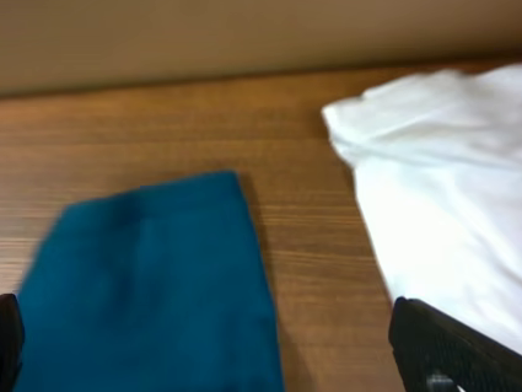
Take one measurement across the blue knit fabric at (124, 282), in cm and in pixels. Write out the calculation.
Physical size ≈ 14.7 cm
Edge pixels: (23, 282), (265, 282)
Apparent size = 265 - 23 = 242 px
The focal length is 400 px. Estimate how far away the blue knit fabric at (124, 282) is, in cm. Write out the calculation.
Depth = focal length · physical size / apparent size = 400 · 14.7 / 242 = 24.3 cm
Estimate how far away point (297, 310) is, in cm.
22.4
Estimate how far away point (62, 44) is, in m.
0.238
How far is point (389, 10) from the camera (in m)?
0.223
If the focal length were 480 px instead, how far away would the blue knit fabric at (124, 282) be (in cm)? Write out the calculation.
Depth = focal length · physical size / apparent size = 480 · 14.7 / 242 = 29.2 cm
